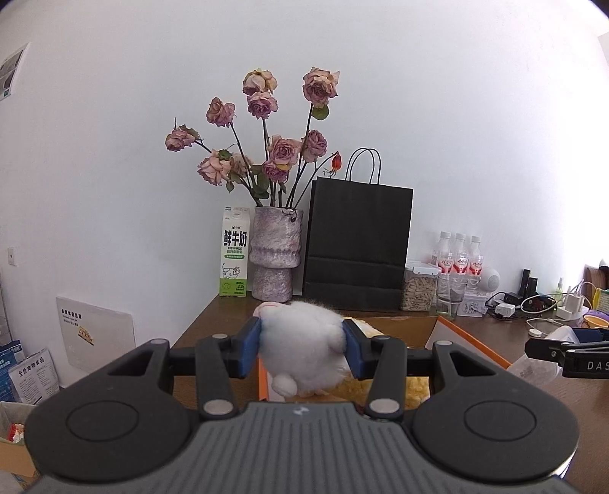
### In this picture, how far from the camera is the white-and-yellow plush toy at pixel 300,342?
13 cm or so.

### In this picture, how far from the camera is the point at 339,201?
70 cm or so.

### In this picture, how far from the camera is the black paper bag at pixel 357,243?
71 cm or so.

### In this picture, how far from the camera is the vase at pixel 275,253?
70 cm or so.

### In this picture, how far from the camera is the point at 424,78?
74 cm or so.

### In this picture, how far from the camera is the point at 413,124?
76 cm or so.

